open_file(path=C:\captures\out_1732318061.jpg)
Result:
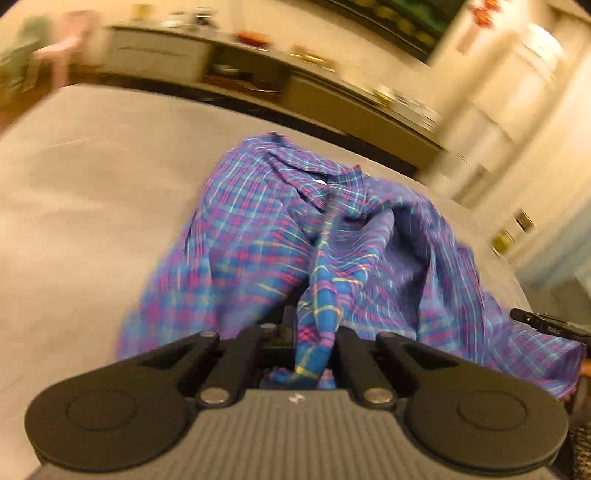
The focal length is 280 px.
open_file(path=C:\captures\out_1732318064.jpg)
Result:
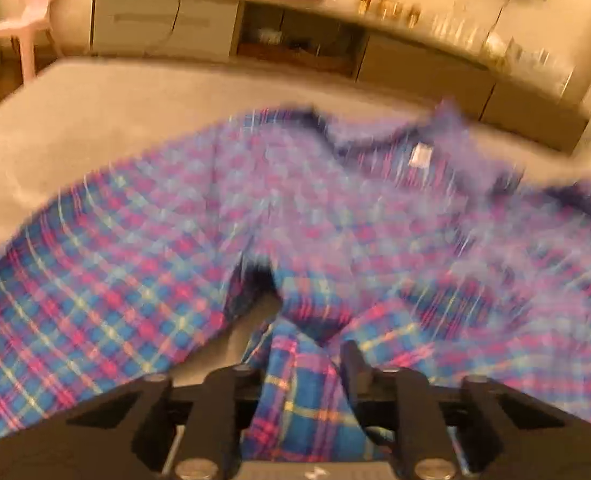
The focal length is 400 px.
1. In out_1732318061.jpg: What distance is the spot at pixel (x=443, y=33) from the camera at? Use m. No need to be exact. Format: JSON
{"answer_m": 1.2}
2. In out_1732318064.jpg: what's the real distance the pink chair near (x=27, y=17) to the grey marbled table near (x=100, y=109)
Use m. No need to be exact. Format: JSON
{"answer_m": 1.7}
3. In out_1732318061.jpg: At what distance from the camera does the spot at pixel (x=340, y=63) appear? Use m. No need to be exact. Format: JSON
{"answer_m": 1.5}
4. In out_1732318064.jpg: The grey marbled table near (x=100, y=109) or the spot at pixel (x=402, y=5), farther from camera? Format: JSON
{"answer": "spot at pixel (x=402, y=5)"}
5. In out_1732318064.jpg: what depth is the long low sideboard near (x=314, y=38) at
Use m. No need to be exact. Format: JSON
{"answer_m": 1.6}
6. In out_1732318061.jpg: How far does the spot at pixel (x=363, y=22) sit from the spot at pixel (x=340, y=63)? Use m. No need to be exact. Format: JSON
{"answer_m": 0.3}
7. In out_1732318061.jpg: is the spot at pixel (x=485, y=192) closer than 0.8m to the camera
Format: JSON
{"answer": false}
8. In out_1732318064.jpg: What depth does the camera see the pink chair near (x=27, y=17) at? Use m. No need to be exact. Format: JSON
{"answer_m": 1.4}
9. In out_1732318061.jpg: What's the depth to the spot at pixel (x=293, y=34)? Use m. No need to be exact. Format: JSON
{"answer_m": 1.3}
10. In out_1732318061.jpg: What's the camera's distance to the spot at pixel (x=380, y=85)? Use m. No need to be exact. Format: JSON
{"answer_m": 1.6}
